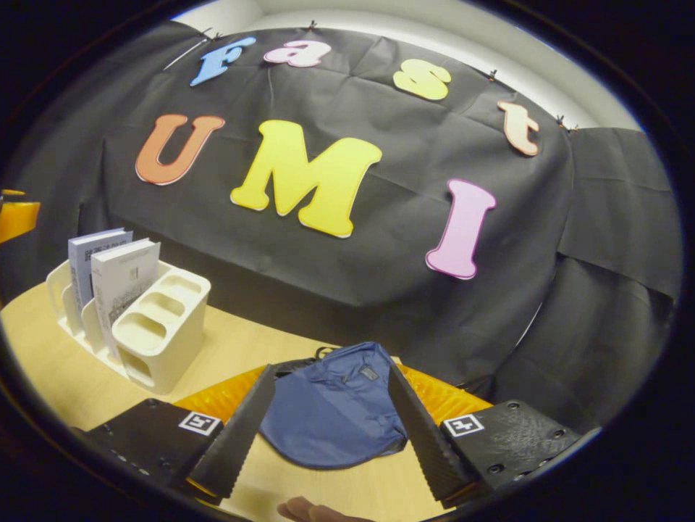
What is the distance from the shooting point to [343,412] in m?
0.339

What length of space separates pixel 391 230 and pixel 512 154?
1.817 ft

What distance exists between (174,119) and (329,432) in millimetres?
1036

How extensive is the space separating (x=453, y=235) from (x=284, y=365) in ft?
1.868

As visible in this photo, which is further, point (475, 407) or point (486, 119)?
point (486, 119)

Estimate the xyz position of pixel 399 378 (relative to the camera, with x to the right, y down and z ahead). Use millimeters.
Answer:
(30, 75, 115)

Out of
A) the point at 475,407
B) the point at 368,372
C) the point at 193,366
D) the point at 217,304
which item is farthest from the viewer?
the point at 217,304

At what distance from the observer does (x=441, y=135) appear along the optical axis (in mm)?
581

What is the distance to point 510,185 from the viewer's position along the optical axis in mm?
579

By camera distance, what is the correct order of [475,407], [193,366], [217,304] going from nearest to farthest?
[475,407]
[193,366]
[217,304]

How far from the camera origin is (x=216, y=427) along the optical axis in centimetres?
5.1

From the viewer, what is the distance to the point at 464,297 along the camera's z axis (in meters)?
0.630

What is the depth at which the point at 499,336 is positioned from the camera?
632 mm

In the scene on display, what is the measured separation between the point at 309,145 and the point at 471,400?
2.280 feet

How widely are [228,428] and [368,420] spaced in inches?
15.11

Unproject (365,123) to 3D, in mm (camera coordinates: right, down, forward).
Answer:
(58, -462, 579)

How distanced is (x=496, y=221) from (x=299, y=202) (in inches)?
22.98

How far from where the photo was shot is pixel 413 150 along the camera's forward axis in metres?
0.590

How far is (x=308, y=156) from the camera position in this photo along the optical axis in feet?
1.930

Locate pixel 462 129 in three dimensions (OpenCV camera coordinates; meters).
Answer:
(0.376, -0.482, 0.573)

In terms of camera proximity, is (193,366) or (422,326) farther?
(422,326)

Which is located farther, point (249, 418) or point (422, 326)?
point (422, 326)

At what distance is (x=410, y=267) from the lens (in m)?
0.624
